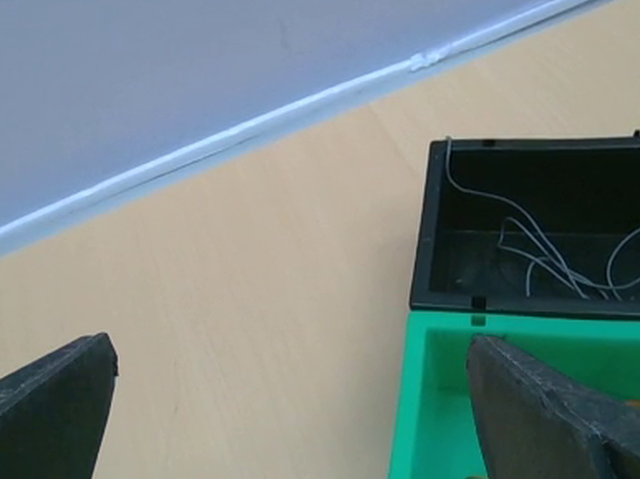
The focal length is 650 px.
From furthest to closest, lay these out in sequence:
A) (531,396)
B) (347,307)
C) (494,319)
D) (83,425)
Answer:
(347,307)
(494,319)
(83,425)
(531,396)

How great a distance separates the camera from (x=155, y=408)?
0.41 m

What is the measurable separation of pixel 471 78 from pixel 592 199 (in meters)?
0.18

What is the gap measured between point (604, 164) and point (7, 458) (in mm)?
360

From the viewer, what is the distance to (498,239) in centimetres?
42.9

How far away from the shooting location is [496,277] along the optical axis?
41.3cm

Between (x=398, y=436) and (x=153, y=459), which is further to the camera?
(x=153, y=459)

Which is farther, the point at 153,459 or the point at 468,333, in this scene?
the point at 153,459

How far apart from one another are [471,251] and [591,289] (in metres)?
0.08

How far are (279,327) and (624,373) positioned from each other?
20.8 cm

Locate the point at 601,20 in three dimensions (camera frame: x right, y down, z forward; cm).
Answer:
(23.4, -18.2, 55.0)

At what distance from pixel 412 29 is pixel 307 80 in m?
0.10

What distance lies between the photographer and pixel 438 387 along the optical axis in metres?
0.36

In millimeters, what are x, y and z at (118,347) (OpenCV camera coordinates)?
(-139, 74, 442)

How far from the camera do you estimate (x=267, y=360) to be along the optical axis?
0.41 meters

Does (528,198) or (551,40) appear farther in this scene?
(551,40)

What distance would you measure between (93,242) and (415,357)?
304mm

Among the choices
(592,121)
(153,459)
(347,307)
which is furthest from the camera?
(592,121)

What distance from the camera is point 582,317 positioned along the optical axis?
0.31m

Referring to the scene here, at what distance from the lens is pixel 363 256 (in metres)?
0.45

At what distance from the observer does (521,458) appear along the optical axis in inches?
4.46

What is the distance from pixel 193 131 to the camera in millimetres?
549

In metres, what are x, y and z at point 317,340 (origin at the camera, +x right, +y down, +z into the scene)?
(-0.002, 0.065, 0.414)
